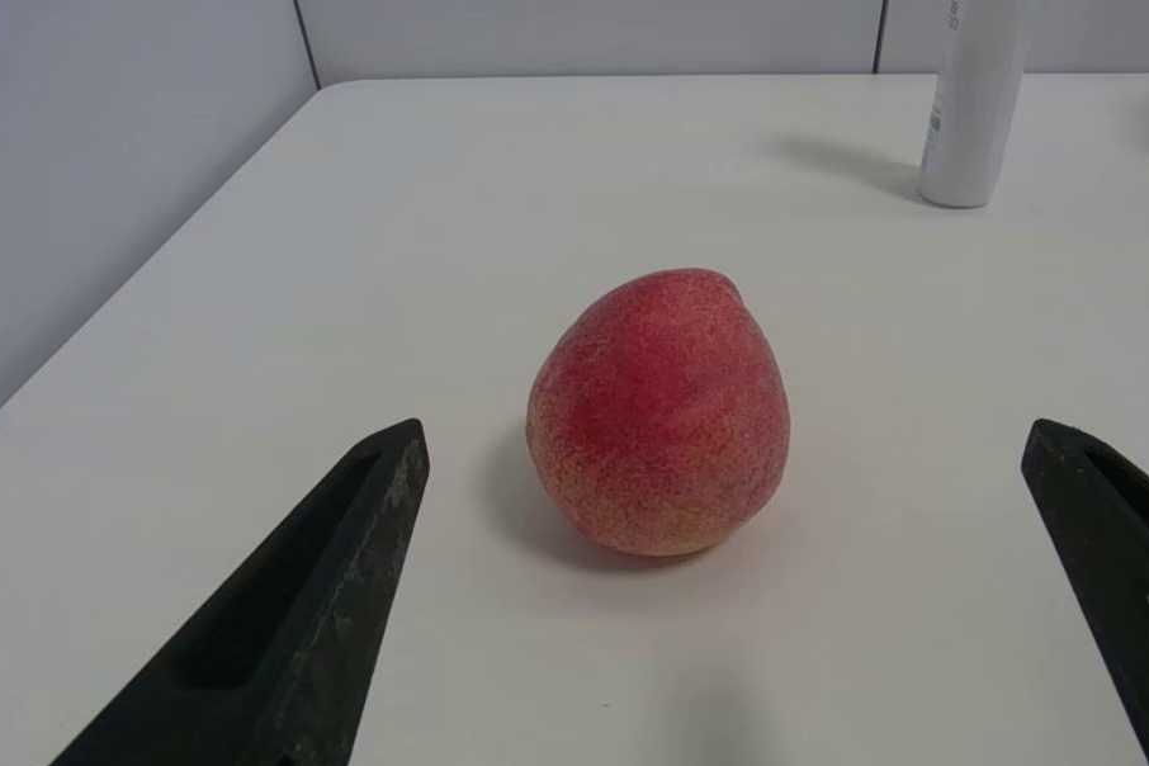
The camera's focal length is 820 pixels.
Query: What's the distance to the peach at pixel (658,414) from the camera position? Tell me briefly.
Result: The camera sees the peach at pixel (658,414) at a depth of 7.8 inches.
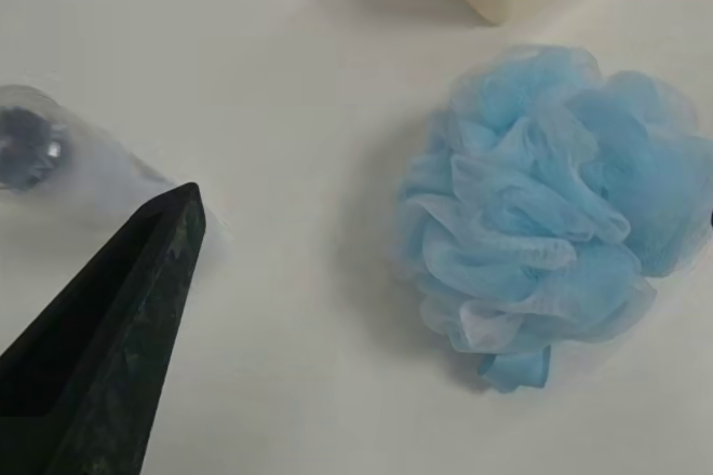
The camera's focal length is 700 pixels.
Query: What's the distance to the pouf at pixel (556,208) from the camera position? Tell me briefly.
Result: The camera sees the pouf at pixel (556,208) at a depth of 10.2 inches.
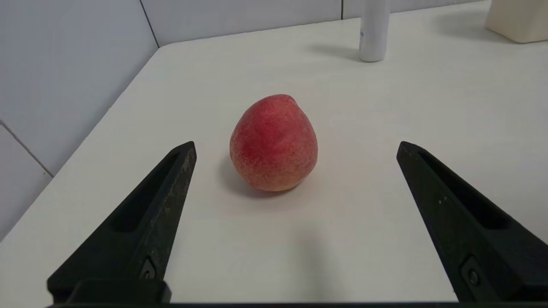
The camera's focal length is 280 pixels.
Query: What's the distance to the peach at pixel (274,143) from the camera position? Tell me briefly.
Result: The camera sees the peach at pixel (274,143) at a depth of 7.9 inches.
